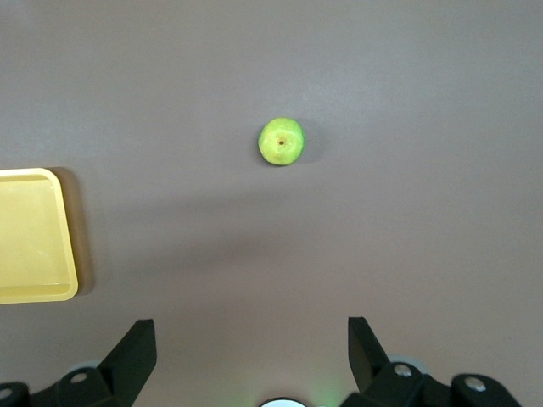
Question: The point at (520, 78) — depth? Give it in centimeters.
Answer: 56.0 cm

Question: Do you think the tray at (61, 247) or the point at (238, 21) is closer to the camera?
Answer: the point at (238, 21)

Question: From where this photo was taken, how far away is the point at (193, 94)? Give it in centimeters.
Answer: 58.7 cm

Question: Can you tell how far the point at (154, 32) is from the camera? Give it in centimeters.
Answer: 56.7 cm

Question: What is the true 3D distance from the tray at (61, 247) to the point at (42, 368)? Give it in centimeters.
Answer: 29.5 cm

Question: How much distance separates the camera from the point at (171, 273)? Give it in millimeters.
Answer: 660 mm

